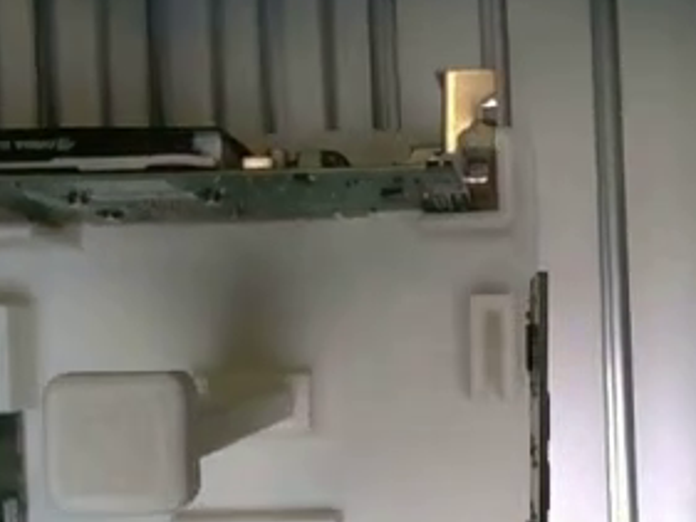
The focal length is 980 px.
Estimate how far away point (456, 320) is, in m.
0.336
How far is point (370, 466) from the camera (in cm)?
33.7
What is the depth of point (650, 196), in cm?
34.3
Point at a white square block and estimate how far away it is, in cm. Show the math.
Pixel: (120, 456)
Edges: (48, 444), (191, 444)
Size in the image = 191 − 48 = 143 px
Physical size ≈ 2.8 cm
Distance from the camera = focal length × physical size ÷ size in the image = 980 × 2.8 ÷ 143 = 19.2 cm
